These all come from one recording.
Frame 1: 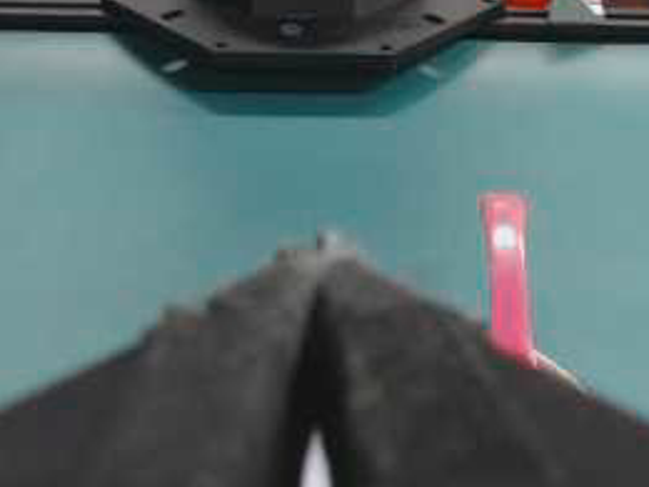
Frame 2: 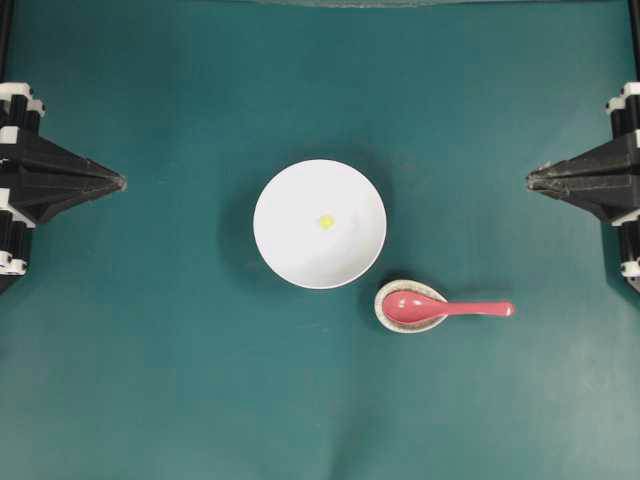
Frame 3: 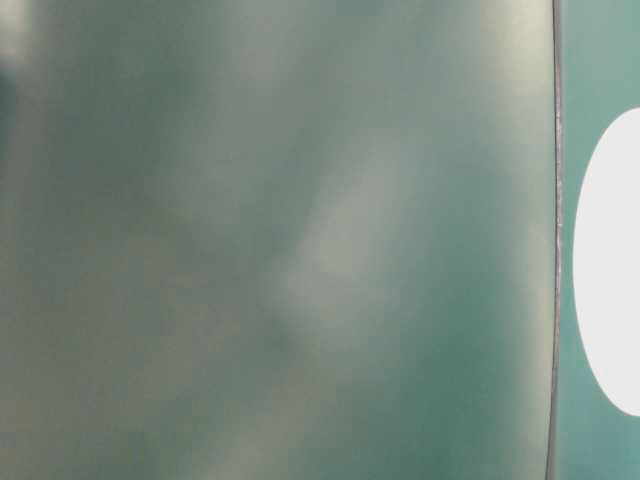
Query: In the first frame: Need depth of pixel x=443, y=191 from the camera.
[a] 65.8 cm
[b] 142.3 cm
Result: a
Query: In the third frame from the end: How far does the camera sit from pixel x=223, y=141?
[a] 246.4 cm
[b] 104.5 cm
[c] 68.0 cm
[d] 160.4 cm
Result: c
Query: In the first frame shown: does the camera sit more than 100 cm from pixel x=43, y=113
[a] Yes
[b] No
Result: b
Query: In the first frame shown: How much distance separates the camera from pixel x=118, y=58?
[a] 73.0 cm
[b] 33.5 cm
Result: a
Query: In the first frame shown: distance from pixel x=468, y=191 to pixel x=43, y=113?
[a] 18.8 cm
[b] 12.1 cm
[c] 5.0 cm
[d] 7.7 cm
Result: a
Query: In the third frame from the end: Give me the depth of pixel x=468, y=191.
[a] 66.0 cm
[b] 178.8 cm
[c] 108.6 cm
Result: a
